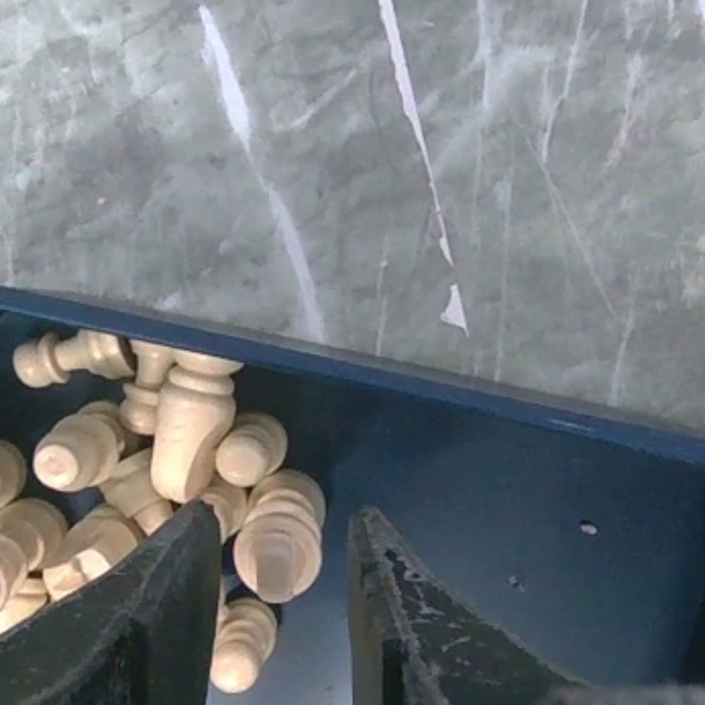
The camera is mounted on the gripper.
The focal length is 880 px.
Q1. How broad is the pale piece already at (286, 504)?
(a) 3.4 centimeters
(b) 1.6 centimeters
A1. b

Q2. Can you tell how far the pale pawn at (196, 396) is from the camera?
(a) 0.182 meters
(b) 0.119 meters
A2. a

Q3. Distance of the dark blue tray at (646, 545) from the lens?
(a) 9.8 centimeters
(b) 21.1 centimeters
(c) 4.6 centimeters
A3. b

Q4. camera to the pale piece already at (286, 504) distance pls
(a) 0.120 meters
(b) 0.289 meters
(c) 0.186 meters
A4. c

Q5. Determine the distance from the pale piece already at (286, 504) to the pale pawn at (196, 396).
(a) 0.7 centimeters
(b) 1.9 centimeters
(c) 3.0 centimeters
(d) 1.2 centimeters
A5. c

